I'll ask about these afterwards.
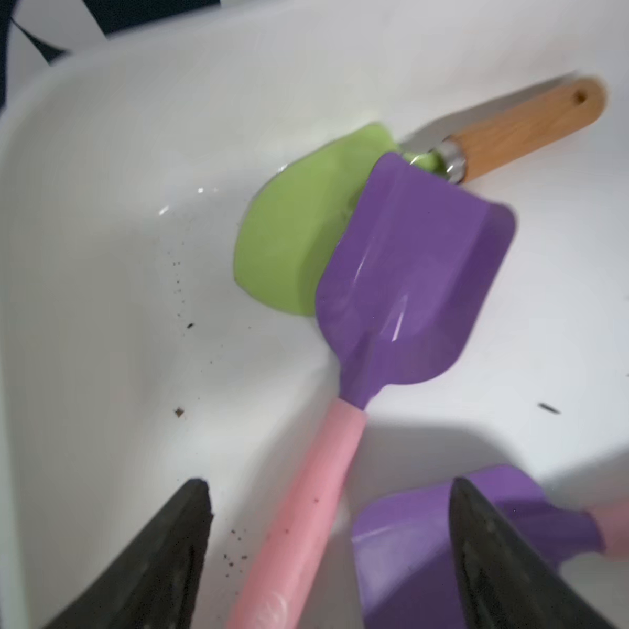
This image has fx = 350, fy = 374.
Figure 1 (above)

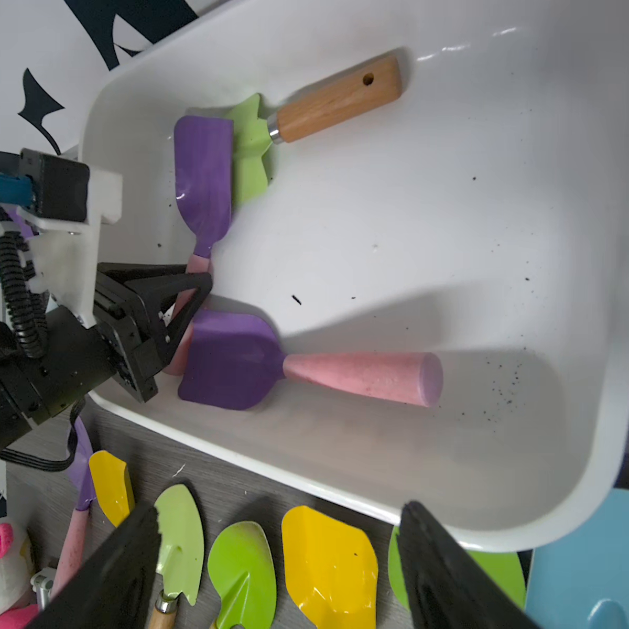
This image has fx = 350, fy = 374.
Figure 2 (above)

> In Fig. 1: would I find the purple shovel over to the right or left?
right
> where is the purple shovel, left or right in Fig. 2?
left
